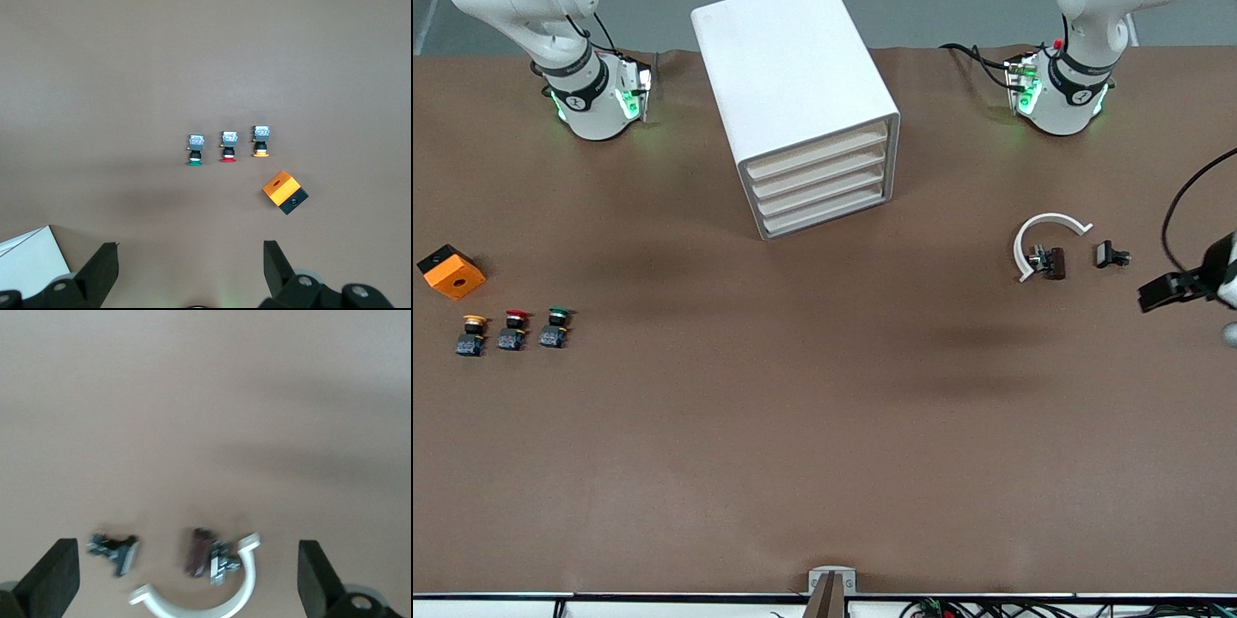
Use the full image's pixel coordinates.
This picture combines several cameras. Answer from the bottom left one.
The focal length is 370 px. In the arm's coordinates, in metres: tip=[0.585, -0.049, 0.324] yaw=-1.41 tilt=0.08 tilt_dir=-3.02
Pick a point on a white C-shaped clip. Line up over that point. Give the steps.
White C-shaped clip: pixel (198, 616)
Spot straight below the gripper: (204, 424)
Offset right in the image: about -0.015 m
Offset up in the image: about -0.283 m
Image right, in the arm's axes = (cos(yaw), sin(yaw)) = (cos(-1.41), sin(-1.41)) = (0.160, -0.987)
Image up, in the arm's axes = (-sin(yaw), cos(yaw)) = (0.987, 0.160)
Move = offset right * image right + offset up * image up = -0.015 * (0.160, -0.987) + (-0.283) * (0.987, 0.160) = (-0.282, -0.030) m
Goal = tip + move = (0.585, -0.049) + (-0.282, -0.030) = (0.303, -0.079) m
Distance to move = sqrt((-0.282)^2 + (-0.030)^2) = 0.284 m
Lined up to begin with (within 0.02 m)? 0.284 >= 0.02, so no
